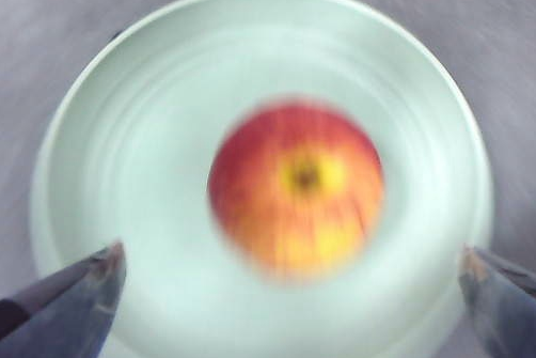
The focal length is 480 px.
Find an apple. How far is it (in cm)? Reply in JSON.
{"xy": [297, 179], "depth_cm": 16.9}
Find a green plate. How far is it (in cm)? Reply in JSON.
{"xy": [208, 336], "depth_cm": 21.6}
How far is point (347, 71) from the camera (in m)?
0.255
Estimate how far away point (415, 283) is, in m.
0.216
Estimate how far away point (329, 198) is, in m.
0.168
